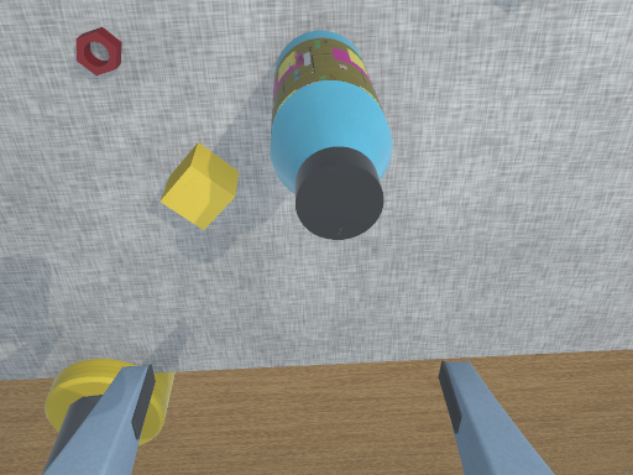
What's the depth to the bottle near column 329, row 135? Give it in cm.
~18.7 cm.

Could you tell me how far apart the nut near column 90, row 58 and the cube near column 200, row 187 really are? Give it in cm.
~8.4 cm.

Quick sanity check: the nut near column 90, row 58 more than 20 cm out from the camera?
Yes.

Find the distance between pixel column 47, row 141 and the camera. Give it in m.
~0.301 m.

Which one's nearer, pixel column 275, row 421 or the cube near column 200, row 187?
The cube near column 200, row 187.

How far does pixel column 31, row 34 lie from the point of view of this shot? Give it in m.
~0.267 m.

